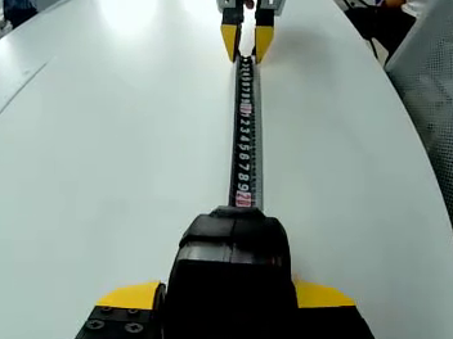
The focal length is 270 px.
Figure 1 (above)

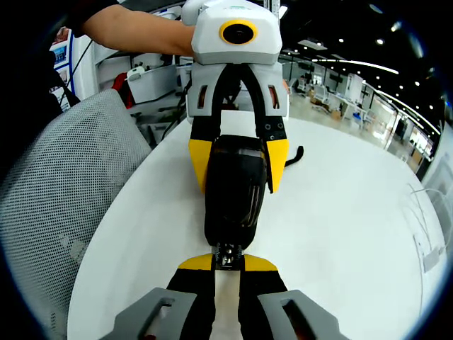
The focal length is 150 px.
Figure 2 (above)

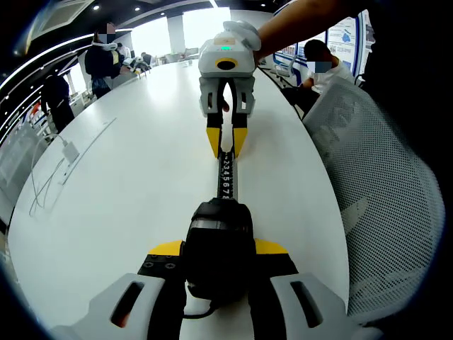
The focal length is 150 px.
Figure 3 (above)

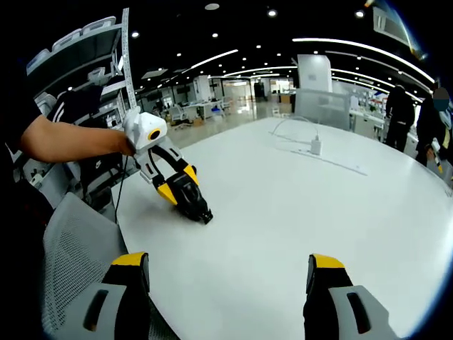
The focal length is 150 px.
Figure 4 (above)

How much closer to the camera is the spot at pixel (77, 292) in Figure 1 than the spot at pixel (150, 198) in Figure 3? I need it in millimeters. 39mm
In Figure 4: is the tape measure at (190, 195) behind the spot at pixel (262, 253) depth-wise yes
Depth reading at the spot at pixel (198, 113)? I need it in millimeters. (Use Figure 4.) ~4806mm
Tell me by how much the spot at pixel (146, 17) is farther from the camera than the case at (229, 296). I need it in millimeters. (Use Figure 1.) ~427mm
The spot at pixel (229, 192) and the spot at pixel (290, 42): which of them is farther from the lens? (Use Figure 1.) the spot at pixel (290, 42)
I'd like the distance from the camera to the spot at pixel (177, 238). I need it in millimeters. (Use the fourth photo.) ~251mm
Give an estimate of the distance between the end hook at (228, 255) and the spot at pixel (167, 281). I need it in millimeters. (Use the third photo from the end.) ~64mm
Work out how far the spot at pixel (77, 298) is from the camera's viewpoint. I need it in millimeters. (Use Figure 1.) ~154mm
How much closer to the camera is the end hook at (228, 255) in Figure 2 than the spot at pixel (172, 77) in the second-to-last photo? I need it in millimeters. 600mm
